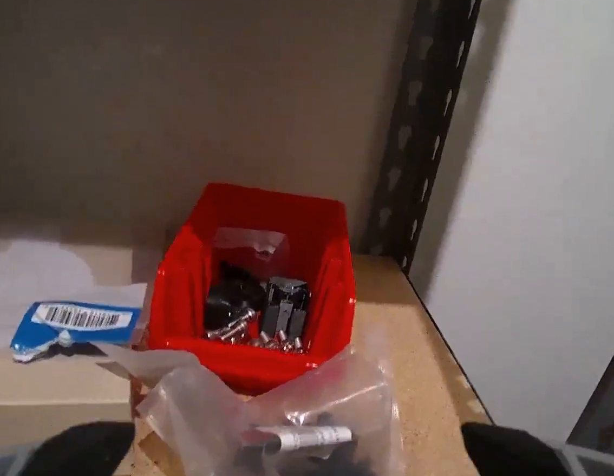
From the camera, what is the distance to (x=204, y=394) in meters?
0.207

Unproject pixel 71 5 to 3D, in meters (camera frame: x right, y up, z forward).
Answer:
(-0.181, 0.183, 0.398)

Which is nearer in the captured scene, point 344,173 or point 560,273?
point 344,173

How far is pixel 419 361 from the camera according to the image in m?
0.357

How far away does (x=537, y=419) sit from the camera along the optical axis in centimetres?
67.1

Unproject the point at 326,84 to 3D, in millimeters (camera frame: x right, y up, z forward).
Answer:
(17, 130, 452)

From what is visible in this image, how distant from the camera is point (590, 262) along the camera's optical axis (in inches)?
22.44

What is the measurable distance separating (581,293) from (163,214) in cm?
46.7

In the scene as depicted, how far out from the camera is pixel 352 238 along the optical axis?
0.512m

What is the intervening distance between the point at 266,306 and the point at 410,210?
0.191 m

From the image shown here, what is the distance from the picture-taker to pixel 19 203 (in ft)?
1.508

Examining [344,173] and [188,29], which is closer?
[188,29]

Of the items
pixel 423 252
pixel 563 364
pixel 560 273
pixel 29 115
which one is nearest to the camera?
pixel 29 115

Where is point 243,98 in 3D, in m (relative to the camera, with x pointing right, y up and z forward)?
(-0.053, 0.118, 0.448)

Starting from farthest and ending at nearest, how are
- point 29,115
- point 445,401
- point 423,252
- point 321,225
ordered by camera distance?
point 423,252, point 29,115, point 321,225, point 445,401

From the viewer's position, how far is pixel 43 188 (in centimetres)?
45.7

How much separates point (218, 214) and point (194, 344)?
0.136 metres

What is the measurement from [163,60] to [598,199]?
1.457 feet

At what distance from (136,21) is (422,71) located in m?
0.233

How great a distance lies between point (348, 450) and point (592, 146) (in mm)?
438

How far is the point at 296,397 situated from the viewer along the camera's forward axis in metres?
0.228

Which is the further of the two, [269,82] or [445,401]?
[269,82]

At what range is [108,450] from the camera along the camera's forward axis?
0.313ft
